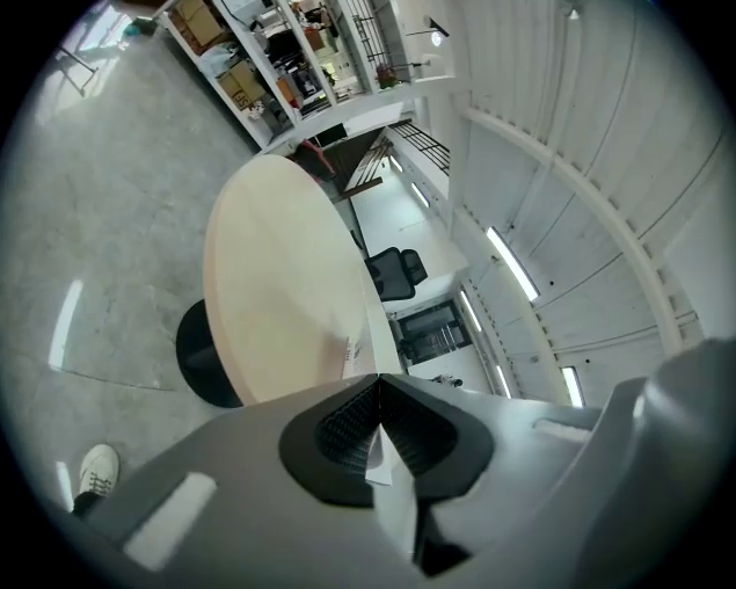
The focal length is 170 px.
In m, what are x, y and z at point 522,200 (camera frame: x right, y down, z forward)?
(2.034, -1.252, 1.673)

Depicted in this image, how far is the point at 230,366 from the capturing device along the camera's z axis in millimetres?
119

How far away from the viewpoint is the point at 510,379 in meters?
3.415

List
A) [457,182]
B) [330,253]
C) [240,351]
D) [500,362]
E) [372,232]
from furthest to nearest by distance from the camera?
[372,232] > [500,362] > [457,182] > [330,253] > [240,351]

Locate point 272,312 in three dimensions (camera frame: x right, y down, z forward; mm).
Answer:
(-111, 21, 191)

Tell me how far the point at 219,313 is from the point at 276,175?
0.340 m

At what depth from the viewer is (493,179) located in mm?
2025

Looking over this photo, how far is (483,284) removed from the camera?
148.55 inches

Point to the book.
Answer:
(351, 353)

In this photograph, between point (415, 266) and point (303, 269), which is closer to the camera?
point (303, 269)

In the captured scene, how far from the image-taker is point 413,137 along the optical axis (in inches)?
190.22

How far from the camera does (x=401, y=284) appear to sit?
1534mm

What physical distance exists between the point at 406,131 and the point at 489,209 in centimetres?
533.8

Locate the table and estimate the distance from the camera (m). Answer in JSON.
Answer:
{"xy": [276, 263], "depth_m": 0.229}

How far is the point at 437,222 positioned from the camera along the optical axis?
15.285ft

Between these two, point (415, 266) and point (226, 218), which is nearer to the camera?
point (226, 218)

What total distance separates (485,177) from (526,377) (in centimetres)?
412.2

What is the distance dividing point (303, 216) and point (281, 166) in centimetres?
14.6

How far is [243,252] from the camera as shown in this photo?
17.5 cm
